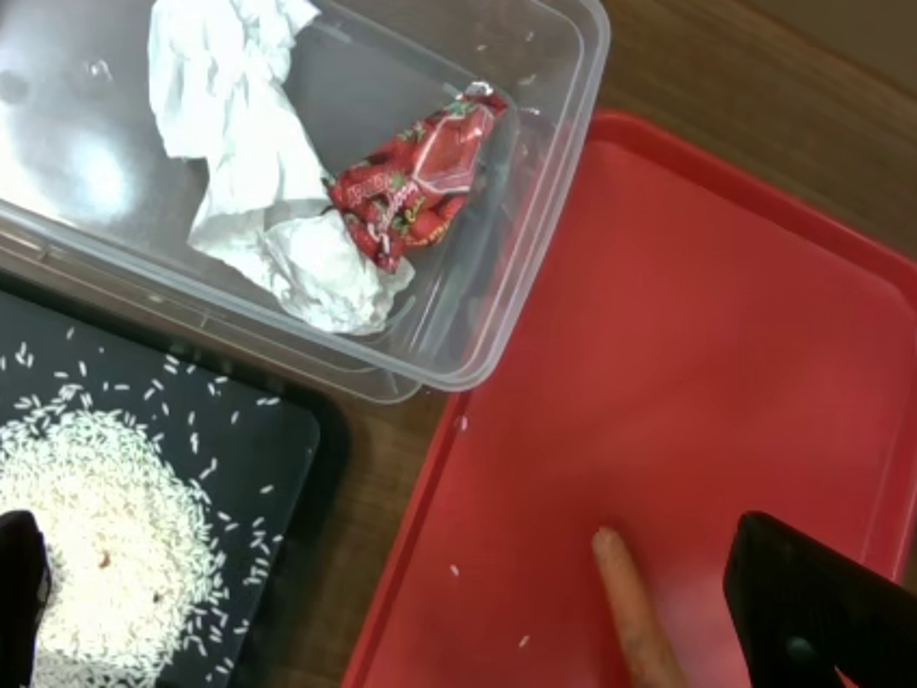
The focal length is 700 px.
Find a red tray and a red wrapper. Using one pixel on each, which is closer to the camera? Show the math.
Red tray: at (716, 386), depth ≈ 41.5 cm
Red wrapper: at (399, 197), depth ≈ 35.3 cm
Compare the depths: 35.3 < 41.5
Closer to the camera: red wrapper
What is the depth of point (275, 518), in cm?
35.4
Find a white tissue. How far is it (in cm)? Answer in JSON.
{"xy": [226, 29], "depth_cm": 33.4}
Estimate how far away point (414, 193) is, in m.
0.357
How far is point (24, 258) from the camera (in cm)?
34.3
